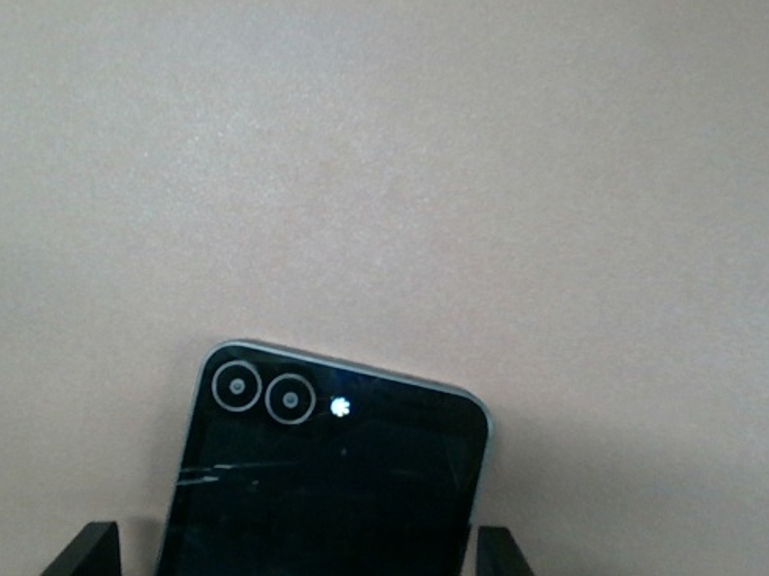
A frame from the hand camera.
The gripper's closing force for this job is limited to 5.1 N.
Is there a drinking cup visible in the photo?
No, there is no drinking cup in view.
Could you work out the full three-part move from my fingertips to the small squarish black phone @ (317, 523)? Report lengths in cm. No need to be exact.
0 centimeters right, 1 centimeter up and 1 centimeter back.
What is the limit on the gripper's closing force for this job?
5.1 N
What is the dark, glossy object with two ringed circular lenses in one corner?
A folding-style smartphone
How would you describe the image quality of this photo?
The image is somewhat soft and grainy, with muted lighting.
